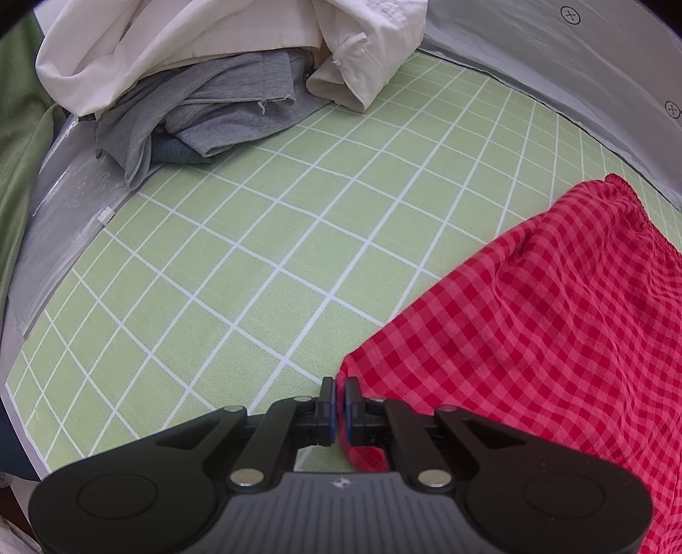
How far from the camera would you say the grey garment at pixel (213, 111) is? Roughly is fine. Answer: Close to 23 centimetres.
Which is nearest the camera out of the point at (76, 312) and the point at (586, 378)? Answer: The point at (586, 378) is closest.
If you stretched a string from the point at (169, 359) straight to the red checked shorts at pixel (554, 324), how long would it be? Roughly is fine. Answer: Straight line: 24 centimetres.
